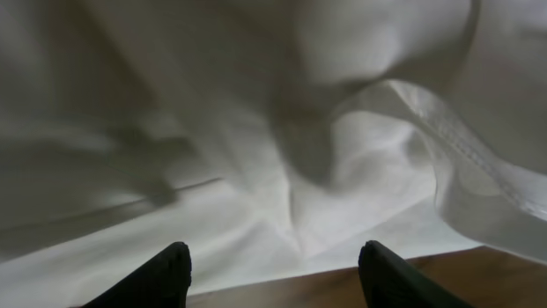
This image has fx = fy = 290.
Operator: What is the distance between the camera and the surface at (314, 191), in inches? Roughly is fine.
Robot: Estimated at 5 in.
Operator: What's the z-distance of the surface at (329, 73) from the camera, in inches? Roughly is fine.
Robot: The depth is 4 in.
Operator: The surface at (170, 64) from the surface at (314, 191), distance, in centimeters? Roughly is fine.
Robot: Around 8 cm, point to point.
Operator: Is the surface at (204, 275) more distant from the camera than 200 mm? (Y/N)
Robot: N
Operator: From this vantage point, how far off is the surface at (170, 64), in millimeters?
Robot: About 91 mm.
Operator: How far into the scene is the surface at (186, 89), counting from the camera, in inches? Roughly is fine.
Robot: That's 4 in.
